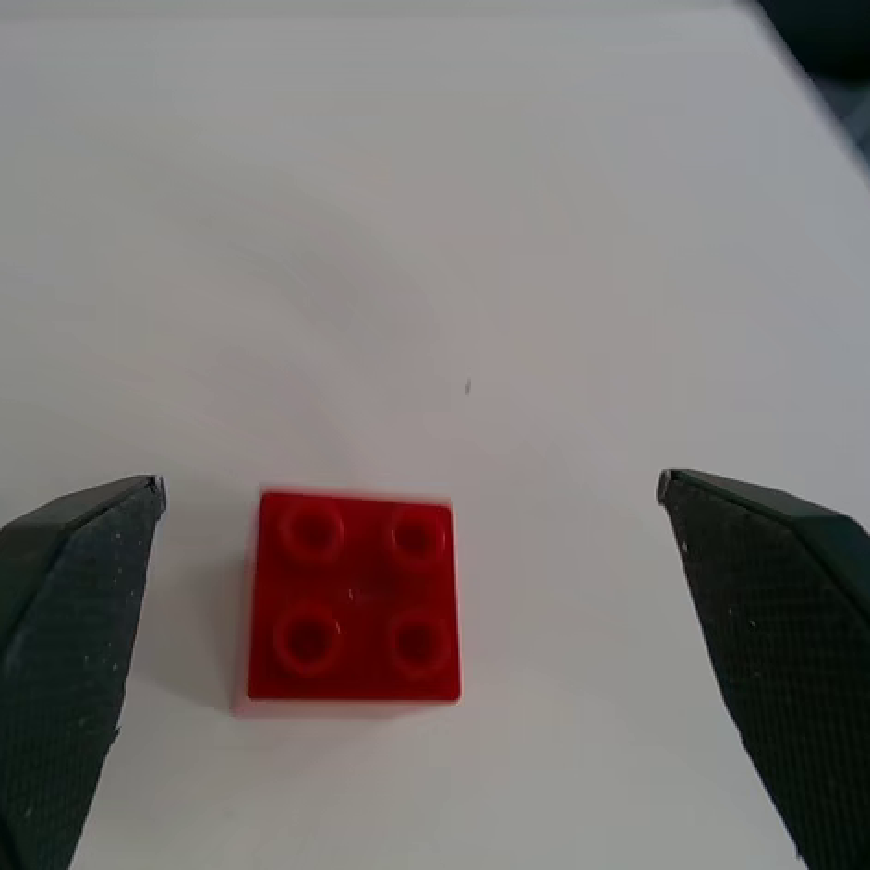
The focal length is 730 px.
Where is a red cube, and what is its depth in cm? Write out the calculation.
Location: (353, 597)
Endpoints: (352, 701), (358, 495)
Span in pixels = sqrt((358 - 352)^2 + (701 - 495)^2) = 206 px
Actual span: about 3.1 cm
Distance from the camera = focal length * actual span / span in pixels = 730 * 3.1 / 206 = 11.0 cm
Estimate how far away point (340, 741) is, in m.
0.128
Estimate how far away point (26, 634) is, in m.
0.064
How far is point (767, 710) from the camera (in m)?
0.078
